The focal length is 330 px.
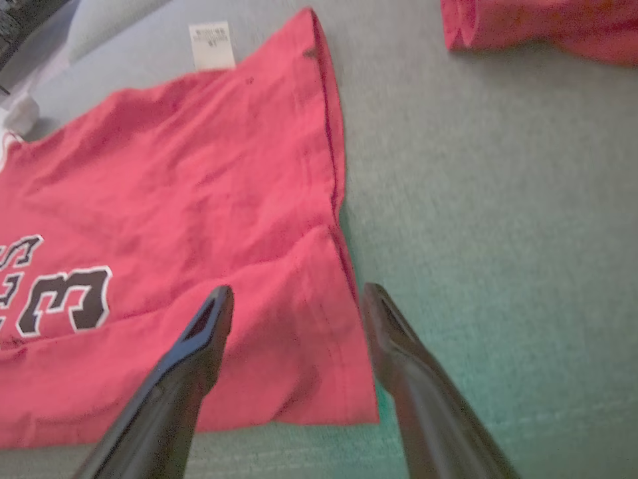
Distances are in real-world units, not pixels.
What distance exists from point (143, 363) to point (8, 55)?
2.72 m

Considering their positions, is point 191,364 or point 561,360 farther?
point 561,360

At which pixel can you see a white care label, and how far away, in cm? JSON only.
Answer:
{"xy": [212, 46], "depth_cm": 22.9}

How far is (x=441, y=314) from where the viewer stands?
13.8 cm

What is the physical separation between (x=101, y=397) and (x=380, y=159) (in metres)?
0.18

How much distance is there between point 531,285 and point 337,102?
0.13m

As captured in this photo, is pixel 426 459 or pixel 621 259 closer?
pixel 426 459

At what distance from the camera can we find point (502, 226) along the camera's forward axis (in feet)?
0.46

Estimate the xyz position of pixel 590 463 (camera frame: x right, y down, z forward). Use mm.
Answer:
(96, 79, 112)

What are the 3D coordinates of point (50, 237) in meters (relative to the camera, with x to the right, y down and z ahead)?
(-0.191, -0.002, 0.216)

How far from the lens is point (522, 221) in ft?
0.46

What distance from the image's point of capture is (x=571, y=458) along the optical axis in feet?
0.38

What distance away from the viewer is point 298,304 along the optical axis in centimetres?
13.3

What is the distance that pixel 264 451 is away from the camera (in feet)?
0.48

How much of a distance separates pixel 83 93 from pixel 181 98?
0.16 metres

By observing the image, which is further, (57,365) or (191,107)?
(191,107)

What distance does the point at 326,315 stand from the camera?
13.4 centimetres

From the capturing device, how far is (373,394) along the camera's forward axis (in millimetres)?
131
